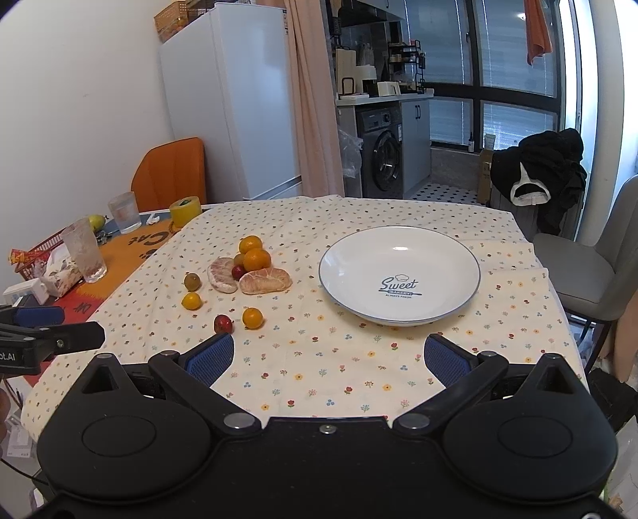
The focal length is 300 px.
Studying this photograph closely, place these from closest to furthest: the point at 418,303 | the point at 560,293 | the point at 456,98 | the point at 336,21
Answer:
1. the point at 418,303
2. the point at 560,293
3. the point at 336,21
4. the point at 456,98

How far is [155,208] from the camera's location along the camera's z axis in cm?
123.5

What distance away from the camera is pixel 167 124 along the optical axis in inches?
48.54

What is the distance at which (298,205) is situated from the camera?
65.5cm

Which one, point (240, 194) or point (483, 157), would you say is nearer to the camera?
point (240, 194)

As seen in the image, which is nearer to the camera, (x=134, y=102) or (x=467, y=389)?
(x=467, y=389)

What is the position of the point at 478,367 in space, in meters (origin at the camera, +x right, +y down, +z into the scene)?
(0.045, 0.031, 0.077)

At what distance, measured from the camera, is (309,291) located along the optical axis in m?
0.393

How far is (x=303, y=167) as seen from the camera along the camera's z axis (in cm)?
136.0

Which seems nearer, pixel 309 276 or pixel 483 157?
pixel 309 276

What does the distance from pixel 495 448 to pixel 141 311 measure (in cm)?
47.6

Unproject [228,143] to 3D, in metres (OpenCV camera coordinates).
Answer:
(-0.395, -0.483, 1.075)

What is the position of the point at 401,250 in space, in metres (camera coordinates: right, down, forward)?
(0.110, -0.021, 0.433)

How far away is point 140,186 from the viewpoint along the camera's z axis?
119.4 cm

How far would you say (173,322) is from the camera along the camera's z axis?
368 mm

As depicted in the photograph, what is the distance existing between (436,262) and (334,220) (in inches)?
8.77

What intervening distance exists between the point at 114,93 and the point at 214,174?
2.288ft

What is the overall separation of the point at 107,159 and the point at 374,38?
257.4 cm

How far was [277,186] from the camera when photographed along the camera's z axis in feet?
4.218

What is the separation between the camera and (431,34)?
2.079 metres

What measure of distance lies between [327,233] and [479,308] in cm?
28.7

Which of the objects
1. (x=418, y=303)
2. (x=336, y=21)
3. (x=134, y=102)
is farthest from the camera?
(x=336, y=21)

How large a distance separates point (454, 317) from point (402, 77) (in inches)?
112.36
